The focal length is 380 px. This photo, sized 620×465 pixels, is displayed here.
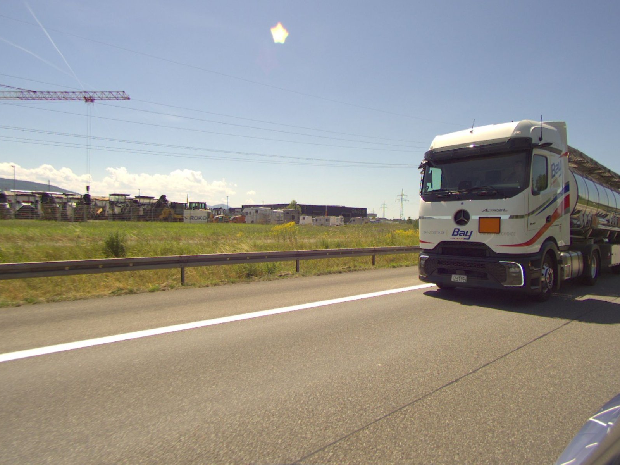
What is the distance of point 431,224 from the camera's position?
29.9ft

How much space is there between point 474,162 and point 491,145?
6.58 ft

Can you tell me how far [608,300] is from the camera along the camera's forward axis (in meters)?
8.38

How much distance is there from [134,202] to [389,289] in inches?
1798

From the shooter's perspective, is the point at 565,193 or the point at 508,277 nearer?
the point at 508,277

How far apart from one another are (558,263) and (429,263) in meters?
2.66

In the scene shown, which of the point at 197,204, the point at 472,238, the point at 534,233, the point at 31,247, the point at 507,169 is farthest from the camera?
the point at 197,204

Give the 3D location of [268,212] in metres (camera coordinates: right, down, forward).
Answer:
(-6.83, -3.14, 62.89)

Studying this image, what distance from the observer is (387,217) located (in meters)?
79.5

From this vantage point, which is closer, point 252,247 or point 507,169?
point 507,169

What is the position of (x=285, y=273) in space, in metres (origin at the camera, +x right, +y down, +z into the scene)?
(-0.76, 1.22, 11.80)

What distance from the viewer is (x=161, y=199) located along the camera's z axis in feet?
163

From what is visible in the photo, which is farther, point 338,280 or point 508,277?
point 338,280

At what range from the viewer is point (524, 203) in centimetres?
767

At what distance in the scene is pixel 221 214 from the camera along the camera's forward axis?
6461 cm

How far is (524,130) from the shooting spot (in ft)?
26.0

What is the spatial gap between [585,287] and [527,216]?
4036 millimetres

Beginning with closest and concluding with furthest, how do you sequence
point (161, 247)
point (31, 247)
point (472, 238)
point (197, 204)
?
point (472, 238), point (31, 247), point (161, 247), point (197, 204)

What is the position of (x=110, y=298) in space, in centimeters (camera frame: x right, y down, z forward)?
(-415, 131, 782)

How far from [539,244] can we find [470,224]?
132cm

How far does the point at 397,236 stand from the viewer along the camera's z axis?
75.4 feet

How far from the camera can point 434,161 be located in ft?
30.2

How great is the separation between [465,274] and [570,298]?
2247 mm
